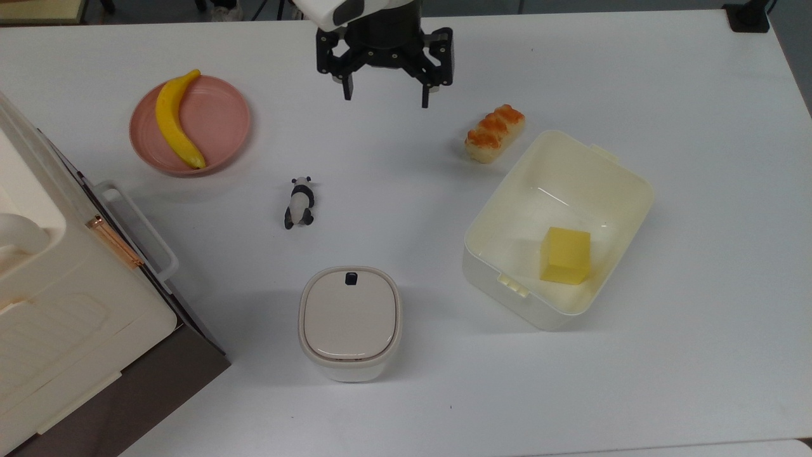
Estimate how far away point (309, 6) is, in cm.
47.7
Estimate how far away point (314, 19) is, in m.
0.48
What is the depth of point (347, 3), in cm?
47.8
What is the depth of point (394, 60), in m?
0.59
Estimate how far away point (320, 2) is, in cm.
47.4
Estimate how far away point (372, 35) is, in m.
0.54
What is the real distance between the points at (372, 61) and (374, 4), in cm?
11.9
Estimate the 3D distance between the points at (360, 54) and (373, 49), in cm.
1.5
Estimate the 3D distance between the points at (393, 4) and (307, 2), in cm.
7.6
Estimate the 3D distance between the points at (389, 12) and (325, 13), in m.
0.07
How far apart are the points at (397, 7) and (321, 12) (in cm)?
8.4
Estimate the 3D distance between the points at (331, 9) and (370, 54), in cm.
12.0
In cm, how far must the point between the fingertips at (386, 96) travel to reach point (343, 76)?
6.4
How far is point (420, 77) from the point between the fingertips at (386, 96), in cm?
6.8
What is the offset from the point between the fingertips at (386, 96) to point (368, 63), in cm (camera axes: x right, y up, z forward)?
-1.8, 2.2, -6.3
